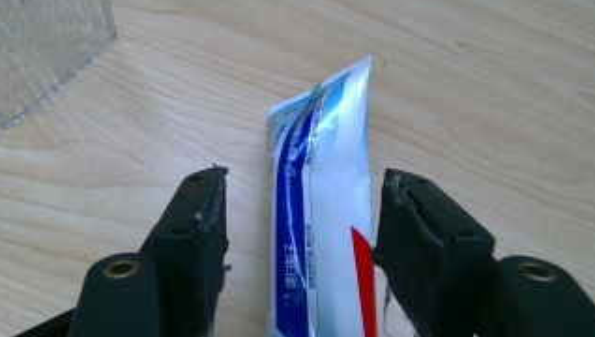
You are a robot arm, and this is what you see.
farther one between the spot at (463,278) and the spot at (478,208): spot at (478,208)
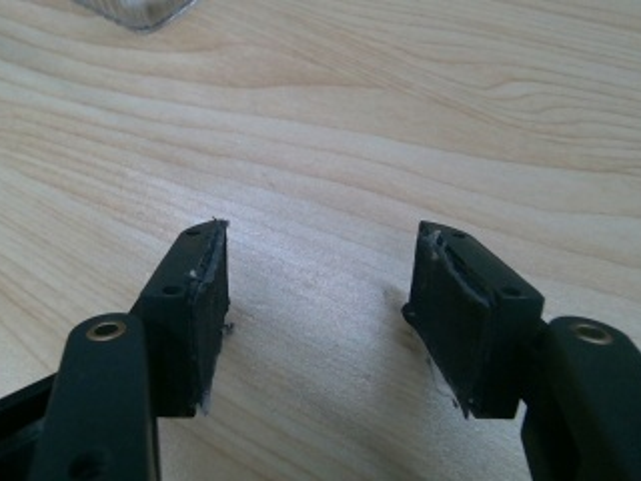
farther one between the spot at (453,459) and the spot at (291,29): spot at (291,29)
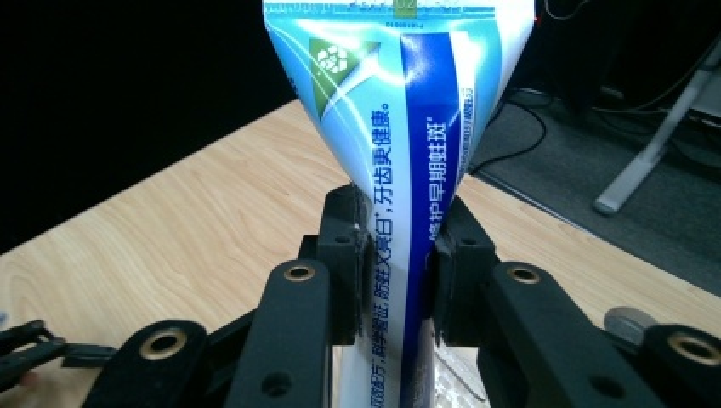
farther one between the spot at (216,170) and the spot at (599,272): spot at (216,170)
